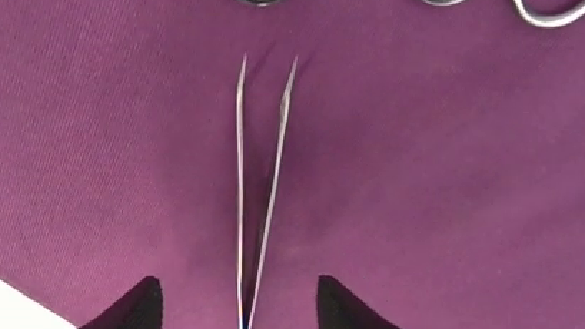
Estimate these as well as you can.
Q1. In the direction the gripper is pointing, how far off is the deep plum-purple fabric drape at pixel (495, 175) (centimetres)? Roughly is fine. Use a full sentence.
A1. The approach-axis offset between the TCP and the deep plum-purple fabric drape at pixel (495, 175) is 2 cm.

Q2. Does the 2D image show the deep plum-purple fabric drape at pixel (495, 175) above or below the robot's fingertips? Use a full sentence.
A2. The deep plum-purple fabric drape at pixel (495, 175) appears above the robot's fingertips in the 2D image.

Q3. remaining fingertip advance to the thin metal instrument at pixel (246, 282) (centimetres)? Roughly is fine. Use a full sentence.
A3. Measured along the approach axis, the fingertips are short of the thin metal instrument at pixel (246, 282) by 1 cm.

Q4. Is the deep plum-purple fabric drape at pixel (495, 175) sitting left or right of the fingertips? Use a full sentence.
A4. The lateral correction needed for the deep plum-purple fabric drape at pixel (495, 175) is to the right.

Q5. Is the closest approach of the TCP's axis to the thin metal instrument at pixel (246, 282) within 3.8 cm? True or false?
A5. True.

